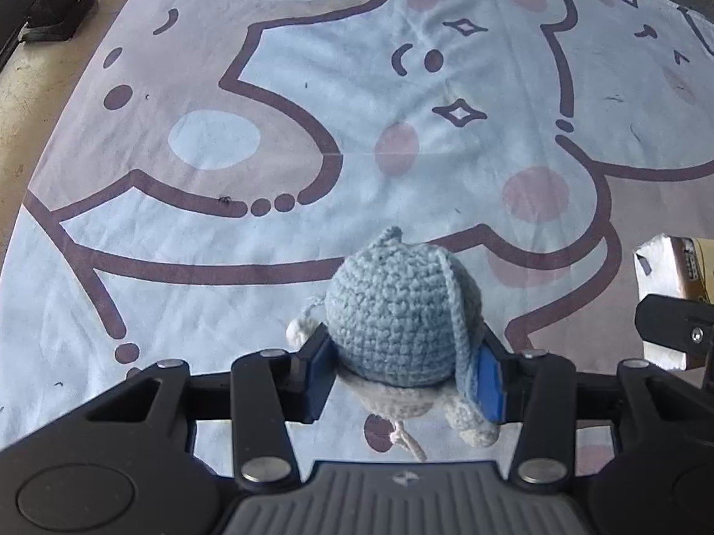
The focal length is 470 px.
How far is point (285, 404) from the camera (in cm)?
9.8
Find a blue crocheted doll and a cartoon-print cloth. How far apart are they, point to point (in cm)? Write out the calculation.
Blue crocheted doll: pixel (403, 309), depth ≈ 12.1 cm
Cartoon-print cloth: pixel (292, 91), depth ≈ 30.8 cm
Offset across the image ≈ 13.8 cm
Depth offset = 30.8 - 12.1 = 18.7 cm
Total distance = sqrt(offset across the image^2 + depth offset^2) = sqrt(13.8^2 + 18.7^2) = 23.2 cm
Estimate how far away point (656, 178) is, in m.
0.324
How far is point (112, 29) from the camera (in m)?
0.333
